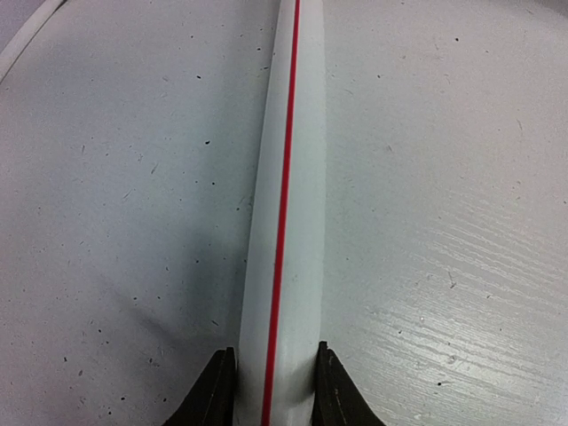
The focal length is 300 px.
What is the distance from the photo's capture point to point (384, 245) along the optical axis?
0.356 feet

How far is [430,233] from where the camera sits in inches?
4.21

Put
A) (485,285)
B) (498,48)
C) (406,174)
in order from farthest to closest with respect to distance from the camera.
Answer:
(498,48), (406,174), (485,285)

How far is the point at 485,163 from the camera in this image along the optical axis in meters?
0.113

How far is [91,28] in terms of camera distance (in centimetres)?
23.0

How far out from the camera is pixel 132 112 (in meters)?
0.160

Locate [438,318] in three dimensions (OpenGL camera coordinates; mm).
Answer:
(59, -40, -95)

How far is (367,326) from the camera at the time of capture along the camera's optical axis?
0.099 meters

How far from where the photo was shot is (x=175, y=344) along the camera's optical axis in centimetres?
10.6

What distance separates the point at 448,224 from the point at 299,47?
0.382 ft

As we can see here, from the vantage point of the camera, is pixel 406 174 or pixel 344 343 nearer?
pixel 344 343

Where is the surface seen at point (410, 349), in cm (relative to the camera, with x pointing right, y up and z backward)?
(4.8, -5.0, -9.2)

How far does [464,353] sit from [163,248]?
128 millimetres

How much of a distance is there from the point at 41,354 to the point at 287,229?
0.475 ft

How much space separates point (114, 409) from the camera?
98 millimetres

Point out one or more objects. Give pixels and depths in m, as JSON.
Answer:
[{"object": "low frame pipe", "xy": [288, 177], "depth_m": 0.113}]

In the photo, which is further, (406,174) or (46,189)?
(46,189)

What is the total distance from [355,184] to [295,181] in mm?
26
